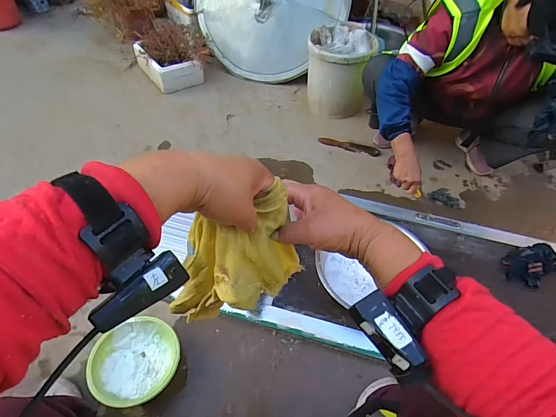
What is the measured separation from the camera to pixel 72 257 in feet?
0.654

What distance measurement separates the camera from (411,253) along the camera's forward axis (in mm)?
323

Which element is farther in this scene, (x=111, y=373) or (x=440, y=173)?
(x=440, y=173)

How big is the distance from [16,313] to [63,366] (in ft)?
0.234

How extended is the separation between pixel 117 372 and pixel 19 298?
0.758 metres

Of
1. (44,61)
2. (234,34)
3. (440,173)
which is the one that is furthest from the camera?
(44,61)

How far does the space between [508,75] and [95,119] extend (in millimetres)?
1568

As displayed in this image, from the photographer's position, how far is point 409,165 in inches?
42.76

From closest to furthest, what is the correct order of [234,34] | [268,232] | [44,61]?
[268,232], [234,34], [44,61]

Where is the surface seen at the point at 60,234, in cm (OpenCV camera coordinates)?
(-12.4, 1.5, 19.5)

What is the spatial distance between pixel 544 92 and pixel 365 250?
3.586ft

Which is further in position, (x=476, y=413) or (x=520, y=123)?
(x=520, y=123)

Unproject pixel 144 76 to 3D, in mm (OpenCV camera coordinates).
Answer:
(-692, -684, 1776)

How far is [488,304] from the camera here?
285 millimetres

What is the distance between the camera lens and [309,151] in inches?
56.94

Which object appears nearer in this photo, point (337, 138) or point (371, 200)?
point (371, 200)

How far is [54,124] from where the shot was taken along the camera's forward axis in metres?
1.480

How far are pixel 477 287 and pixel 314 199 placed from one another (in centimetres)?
16.6

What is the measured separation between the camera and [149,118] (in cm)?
151.7

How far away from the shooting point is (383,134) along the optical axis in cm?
111.4

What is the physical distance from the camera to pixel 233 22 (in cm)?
172.4

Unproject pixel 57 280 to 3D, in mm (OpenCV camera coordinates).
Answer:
(-125, 41, 194)

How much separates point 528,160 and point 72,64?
2.449 metres
